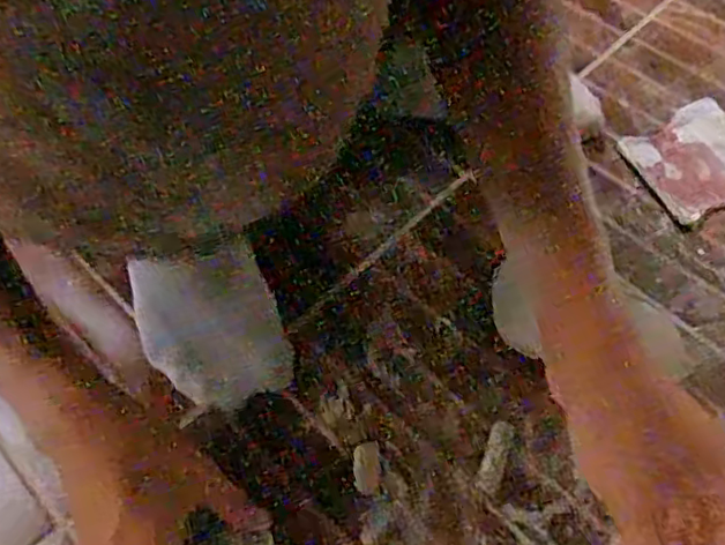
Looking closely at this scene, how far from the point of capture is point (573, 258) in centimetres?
50.5

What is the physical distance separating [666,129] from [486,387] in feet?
0.929

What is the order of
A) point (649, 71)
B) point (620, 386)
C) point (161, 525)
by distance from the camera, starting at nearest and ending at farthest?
1. point (161, 525)
2. point (620, 386)
3. point (649, 71)

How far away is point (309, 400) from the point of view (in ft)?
1.518

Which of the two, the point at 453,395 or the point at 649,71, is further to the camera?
the point at 649,71

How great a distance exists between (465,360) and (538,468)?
0.276 ft

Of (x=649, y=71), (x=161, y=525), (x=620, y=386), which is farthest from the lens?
(x=649, y=71)

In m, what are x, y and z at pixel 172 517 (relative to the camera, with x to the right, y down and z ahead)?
(-0.119, 0.153, 0.427)

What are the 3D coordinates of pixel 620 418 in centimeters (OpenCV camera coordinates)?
(17.2, 9.8, 45.5)

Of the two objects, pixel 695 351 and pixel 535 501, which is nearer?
pixel 535 501

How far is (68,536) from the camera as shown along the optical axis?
424mm

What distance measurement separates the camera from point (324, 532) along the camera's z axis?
42.0 cm

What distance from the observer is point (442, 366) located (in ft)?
1.548

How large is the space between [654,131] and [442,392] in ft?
0.971

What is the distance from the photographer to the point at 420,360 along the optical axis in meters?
0.474

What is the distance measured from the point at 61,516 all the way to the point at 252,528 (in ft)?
0.401

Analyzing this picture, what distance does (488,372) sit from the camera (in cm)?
46.6

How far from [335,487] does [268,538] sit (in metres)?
0.051

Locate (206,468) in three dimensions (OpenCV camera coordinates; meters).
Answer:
(-0.101, 0.127, 0.441)

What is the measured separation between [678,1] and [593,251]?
1.063 feet

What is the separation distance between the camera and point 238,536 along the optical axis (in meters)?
0.423

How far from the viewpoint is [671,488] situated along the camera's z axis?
1.416 feet
